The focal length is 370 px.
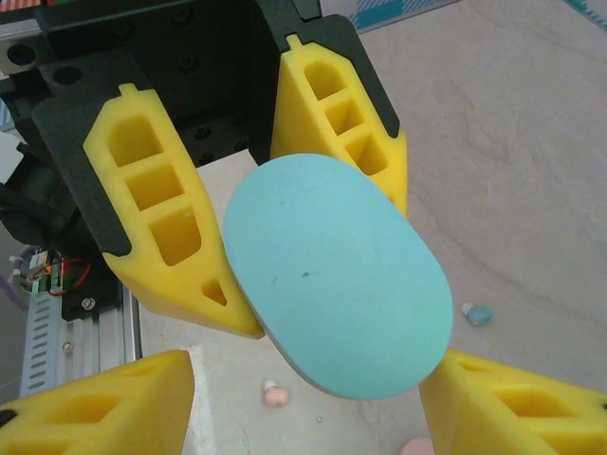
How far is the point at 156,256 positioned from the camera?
0.080 m

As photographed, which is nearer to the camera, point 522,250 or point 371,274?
point 371,274

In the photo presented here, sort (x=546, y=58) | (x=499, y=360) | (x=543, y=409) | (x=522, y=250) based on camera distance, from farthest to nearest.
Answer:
1. (x=546, y=58)
2. (x=522, y=250)
3. (x=499, y=360)
4. (x=543, y=409)

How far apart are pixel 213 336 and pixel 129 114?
0.342 metres

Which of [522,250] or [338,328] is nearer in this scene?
[338,328]

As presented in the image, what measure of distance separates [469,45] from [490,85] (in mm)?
91

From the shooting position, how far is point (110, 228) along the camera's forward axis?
78 millimetres

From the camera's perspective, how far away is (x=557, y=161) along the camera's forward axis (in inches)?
16.95

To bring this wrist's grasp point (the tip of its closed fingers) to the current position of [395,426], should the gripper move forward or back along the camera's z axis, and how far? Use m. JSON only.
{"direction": "forward", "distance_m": 0.231}

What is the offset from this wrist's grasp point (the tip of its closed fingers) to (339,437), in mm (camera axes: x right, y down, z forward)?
(34, 149, 234)

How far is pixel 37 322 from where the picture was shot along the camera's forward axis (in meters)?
0.432

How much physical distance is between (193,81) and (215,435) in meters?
0.331

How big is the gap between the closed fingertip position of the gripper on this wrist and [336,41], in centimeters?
8.8

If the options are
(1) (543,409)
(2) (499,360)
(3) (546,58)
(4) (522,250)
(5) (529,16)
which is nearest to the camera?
(1) (543,409)

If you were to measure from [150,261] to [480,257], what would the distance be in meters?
0.381

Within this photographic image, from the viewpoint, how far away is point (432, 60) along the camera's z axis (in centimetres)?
55.0

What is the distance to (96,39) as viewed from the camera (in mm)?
90

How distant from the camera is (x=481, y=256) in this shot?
15.30 inches

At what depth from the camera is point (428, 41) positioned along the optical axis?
57.3 centimetres

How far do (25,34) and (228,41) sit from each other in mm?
51

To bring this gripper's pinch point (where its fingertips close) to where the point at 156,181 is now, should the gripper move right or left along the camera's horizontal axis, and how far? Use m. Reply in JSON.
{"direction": "left", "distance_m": 0.034}

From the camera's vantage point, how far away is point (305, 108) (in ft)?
0.323

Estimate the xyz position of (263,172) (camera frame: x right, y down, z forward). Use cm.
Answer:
(-0.8, -1.3, 8.7)

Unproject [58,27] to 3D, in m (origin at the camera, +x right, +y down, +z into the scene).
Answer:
(-0.055, -0.046, 0.084)

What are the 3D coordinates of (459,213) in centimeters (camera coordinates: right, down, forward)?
(18.0, -1.7, 41.7)

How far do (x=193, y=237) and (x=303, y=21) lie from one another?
6.6 cm

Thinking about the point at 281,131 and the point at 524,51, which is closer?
the point at 281,131
